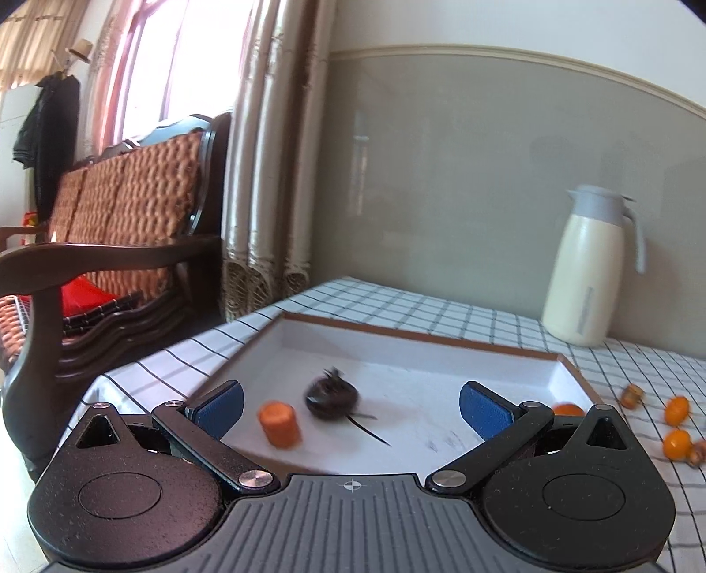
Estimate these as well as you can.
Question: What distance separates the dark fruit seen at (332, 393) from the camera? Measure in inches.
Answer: 10.0 inches.

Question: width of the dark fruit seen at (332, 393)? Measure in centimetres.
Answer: The dark fruit seen at (332, 393): about 4.0 centimetres.

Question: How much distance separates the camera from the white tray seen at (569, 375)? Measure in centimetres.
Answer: About 28.5 centimetres.

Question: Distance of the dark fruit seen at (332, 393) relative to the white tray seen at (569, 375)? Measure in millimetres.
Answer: Close to 245 millimetres.

